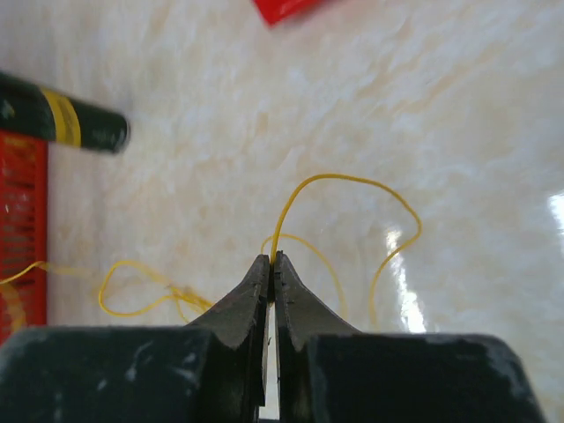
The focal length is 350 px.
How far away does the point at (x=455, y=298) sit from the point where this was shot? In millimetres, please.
Roughly 247 mm
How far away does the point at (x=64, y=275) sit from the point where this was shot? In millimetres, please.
Roughly 485 mm
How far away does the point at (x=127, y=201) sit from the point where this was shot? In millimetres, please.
Roughly 425 mm
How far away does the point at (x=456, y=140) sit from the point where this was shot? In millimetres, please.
Roughly 250 mm
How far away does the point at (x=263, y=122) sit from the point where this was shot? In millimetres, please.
Roughly 332 mm
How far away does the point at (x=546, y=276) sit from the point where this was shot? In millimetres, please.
Roughly 222 mm
